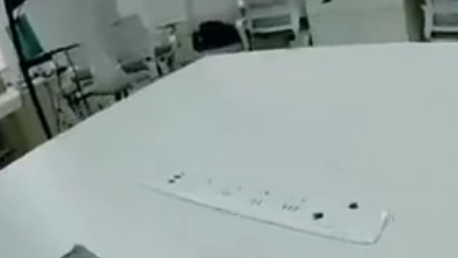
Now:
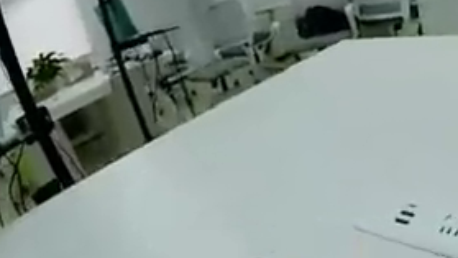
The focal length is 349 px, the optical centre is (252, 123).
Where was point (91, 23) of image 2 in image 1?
[3, 40]
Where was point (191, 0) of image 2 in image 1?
[97, 16]
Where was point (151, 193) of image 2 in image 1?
[37, 179]
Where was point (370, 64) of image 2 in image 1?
[213, 77]
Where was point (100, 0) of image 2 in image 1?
[11, 20]
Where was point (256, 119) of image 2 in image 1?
[116, 124]
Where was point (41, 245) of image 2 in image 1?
out of view
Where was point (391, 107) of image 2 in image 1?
[208, 110]
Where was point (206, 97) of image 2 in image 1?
hidden
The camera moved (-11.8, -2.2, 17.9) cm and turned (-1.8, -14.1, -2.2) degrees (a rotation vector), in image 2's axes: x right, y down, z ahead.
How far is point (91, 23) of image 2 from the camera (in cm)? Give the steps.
Same point in image 1: (3, 40)
Lens distortion: too large to triangulate
Depth by eye ≈ 421.9 cm
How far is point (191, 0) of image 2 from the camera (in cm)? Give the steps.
Same point in image 1: (97, 16)
Lens distortion: too large to triangulate
Depth by eye ≈ 481.7 cm
